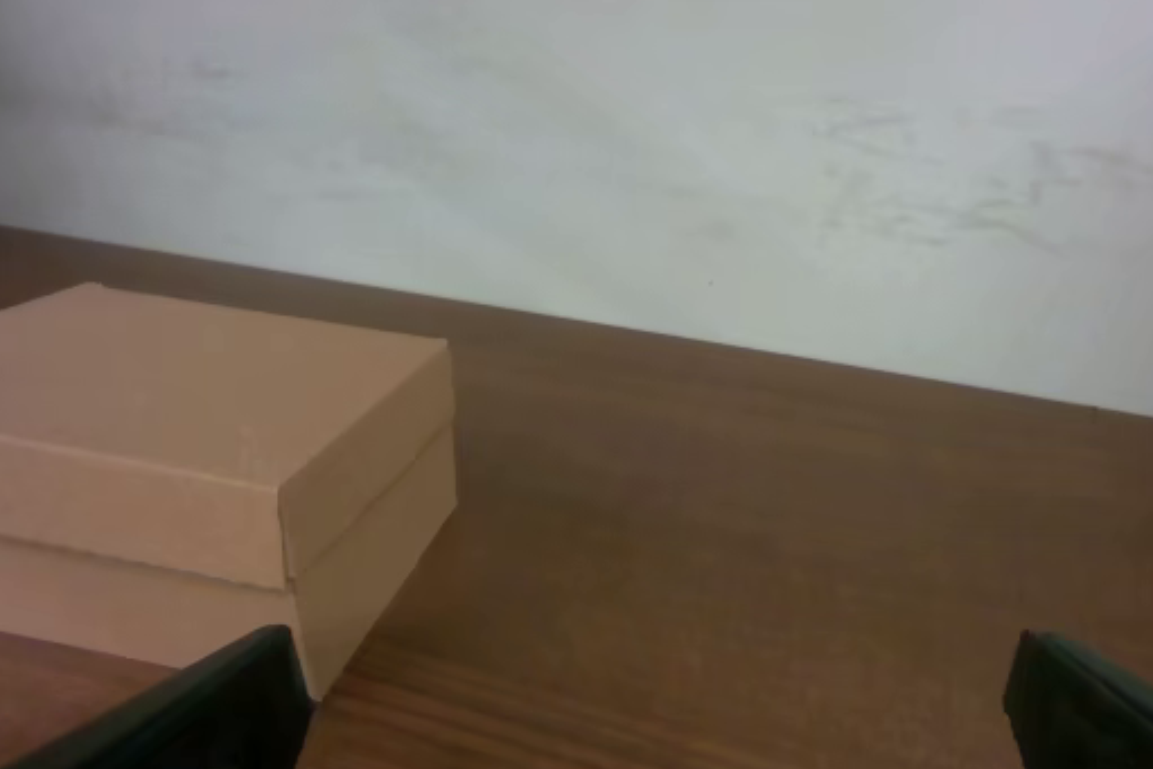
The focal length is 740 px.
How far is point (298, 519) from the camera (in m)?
0.250
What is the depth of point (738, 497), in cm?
43.5
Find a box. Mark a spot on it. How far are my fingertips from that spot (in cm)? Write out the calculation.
Where the fingertips would meet: at (659, 663), depth ~ 9.5 cm
Box: at (204, 490), depth ~ 23.8 cm
Ahead = object depth - fingertip depth = 23.8 - 9.5 = 14.3 cm
Right of the fingertips ~ -14.9 cm
Down from the fingertips ~ -0.3 cm
Distance = sqrt(ahead**2 + right**2 + down**2) = sqrt(14.3**2 + (-14.9)**2 + (-0.3)**2) = 20.7 cm
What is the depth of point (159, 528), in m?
0.248
